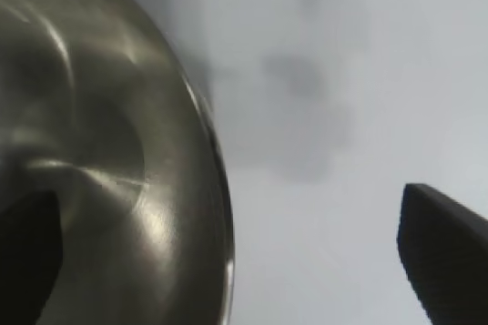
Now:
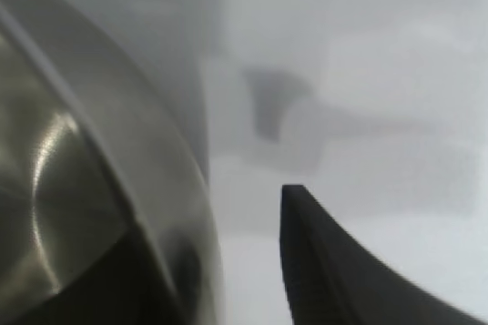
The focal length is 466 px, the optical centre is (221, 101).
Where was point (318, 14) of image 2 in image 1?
[297, 31]
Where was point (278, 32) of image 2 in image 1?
[269, 42]
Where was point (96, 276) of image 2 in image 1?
on the gripper
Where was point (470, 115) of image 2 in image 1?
[397, 105]
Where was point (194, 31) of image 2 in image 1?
[208, 39]
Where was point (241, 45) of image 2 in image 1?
[242, 51]
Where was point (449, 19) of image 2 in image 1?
[384, 39]
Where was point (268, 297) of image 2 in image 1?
[251, 238]
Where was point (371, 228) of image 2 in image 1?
[328, 185]
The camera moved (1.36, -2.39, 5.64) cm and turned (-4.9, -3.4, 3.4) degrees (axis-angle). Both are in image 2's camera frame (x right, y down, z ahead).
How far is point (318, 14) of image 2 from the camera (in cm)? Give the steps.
In image 1: (297, 31)
Lens distortion: small
Without the rotation = (297, 31) rotated by (4.9, 3.4, -3.4) degrees = (322, -17)
Shift in y = -17 - 14 = -31 px
Pixels from centre = -17 - 101 = -118 px
Depth = (focal length · move down - pixels from centre · move ahead) / shift = (466 · (-2.39) - (-118) · 5.64) / (-31) = (-1113.74 - (-665.52)) / (-31) = -448.22 / (-31) = 14.5 cm
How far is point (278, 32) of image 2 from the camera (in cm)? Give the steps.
In image 1: (269, 42)
Lens distortion: small
Without the rotation = (269, 42) rotated by (4.9, 3.4, -3.4) degrees = (293, -3)
Shift in y = -3 - 32 = -35 px
Pixels from centre = -3 - 101 = -104 px
Depth = (focal length · move down - pixels from centre · move ahead) / shift = (466 · (-2.39) - (-104) · 5.64) / (-35) = (-1113.74 - (-586.56)) / (-35) = -527.18 / (-35) = 15.1 cm
